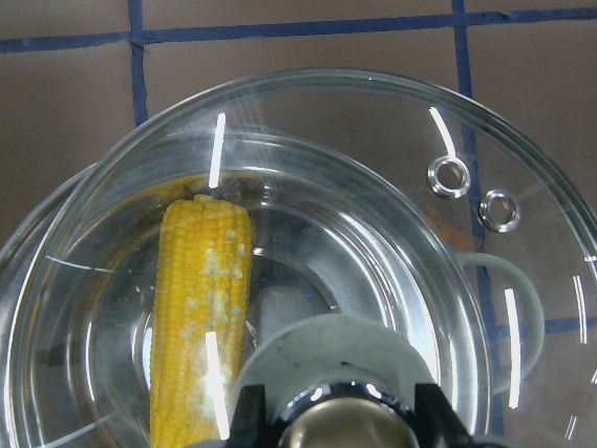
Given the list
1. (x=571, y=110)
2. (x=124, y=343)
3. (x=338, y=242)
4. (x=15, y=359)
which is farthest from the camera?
(x=571, y=110)

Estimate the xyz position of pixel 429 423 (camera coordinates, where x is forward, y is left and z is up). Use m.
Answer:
(0.134, -0.036, -0.055)

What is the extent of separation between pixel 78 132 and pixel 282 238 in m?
0.178

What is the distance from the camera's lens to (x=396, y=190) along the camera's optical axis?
0.241 metres

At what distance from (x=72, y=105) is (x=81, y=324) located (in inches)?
7.68

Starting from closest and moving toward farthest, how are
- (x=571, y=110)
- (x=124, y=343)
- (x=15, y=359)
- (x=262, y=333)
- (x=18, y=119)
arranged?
(x=15, y=359) → (x=124, y=343) → (x=262, y=333) → (x=18, y=119) → (x=571, y=110)

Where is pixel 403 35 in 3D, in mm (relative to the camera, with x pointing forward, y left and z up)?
(369, -79, 142)

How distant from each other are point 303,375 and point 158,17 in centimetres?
30.7

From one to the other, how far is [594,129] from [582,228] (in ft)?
0.755

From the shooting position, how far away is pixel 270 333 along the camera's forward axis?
0.304 m

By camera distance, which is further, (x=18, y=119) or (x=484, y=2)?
(x=484, y=2)

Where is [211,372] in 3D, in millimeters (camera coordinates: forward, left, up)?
(258, 46, -79)

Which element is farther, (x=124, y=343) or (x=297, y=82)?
(x=124, y=343)

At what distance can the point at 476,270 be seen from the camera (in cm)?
36.2

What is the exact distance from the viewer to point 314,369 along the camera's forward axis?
0.483ft

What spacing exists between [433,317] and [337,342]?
0.433 feet

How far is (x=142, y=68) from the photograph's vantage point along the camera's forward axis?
356 mm

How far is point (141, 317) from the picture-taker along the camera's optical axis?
0.861 ft

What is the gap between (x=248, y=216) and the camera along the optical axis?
10.61 inches

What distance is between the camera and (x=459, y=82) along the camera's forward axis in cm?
37.0

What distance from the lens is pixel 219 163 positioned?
22.6 centimetres

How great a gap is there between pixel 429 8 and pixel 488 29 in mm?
48

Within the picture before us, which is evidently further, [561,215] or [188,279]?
[188,279]
